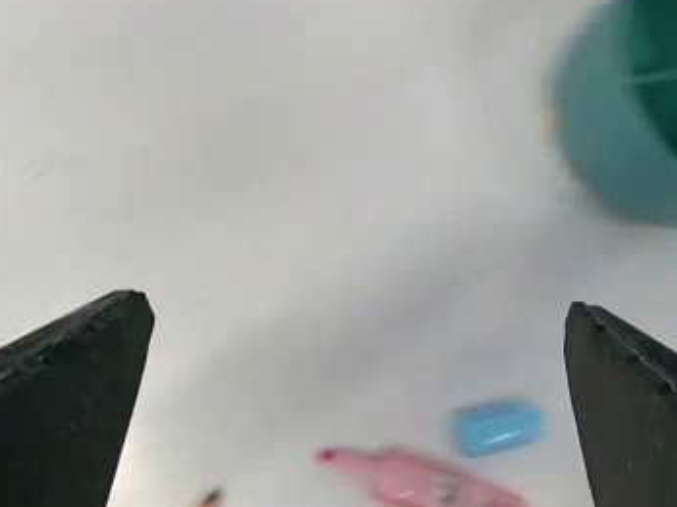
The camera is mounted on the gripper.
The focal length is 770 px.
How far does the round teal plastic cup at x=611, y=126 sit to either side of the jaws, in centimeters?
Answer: 12.3cm to the right or so.
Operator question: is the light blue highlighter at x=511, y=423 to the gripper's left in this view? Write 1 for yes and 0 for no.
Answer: 0
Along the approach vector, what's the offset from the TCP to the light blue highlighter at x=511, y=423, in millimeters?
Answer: 97mm in the pointing direction.
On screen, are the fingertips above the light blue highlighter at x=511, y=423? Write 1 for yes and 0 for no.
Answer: 1.
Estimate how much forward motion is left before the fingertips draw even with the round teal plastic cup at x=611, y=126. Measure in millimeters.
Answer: Something like 216mm.
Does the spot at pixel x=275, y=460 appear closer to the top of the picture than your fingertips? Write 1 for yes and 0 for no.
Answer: 0.
